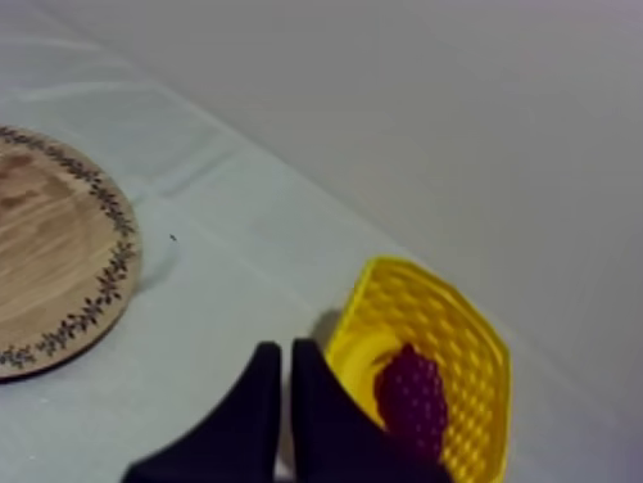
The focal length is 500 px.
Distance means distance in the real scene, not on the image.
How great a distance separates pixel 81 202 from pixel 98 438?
0.775 ft

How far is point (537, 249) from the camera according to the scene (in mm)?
639

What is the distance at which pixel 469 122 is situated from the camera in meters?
0.596

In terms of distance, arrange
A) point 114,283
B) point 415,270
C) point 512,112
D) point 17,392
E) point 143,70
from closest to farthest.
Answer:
point 17,392, point 114,283, point 415,270, point 512,112, point 143,70

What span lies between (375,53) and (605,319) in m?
0.499

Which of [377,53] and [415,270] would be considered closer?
[415,270]

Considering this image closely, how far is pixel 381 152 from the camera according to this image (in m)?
0.646

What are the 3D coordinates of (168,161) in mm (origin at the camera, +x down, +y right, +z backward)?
(-95, -180, -565)

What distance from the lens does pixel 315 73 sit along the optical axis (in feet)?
2.057

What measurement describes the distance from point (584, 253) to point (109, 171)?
0.610 meters

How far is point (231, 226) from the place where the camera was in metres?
0.543

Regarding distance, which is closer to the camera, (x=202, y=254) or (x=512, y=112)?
(x=202, y=254)

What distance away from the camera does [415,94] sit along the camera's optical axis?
602 millimetres

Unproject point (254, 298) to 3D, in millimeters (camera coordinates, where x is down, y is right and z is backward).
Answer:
(56, -66, -487)

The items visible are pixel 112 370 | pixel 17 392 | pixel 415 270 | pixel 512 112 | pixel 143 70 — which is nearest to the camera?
pixel 17 392

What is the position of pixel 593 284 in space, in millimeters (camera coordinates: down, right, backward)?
(60, 386, -632)

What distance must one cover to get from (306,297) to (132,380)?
21.5cm

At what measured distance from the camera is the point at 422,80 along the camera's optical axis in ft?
1.940

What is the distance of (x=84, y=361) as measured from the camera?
1.139 feet

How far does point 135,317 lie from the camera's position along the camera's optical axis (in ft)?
1.314

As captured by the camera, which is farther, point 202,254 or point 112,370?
point 202,254

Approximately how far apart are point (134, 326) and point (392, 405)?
0.800 ft

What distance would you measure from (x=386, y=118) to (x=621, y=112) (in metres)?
0.307
